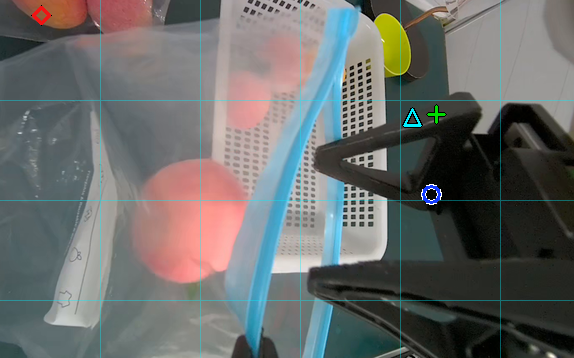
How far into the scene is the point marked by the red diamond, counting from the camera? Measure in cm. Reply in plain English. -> The point marked by the red diamond is at a depth of 26.2 centimeters.
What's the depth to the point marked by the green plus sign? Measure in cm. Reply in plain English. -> In camera coordinates, the point marked by the green plus sign has a depth of 14.3 centimeters.
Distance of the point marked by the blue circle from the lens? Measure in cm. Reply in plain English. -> The distance from the camera to the point marked by the blue circle is 16.2 centimeters.
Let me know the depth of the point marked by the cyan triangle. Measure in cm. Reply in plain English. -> The z-distance from the camera to the point marked by the cyan triangle is 14.6 centimeters.
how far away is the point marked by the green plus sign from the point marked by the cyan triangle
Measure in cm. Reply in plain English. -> The point marked by the cyan triangle and the point marked by the green plus sign are 1.0 centimeters apart.
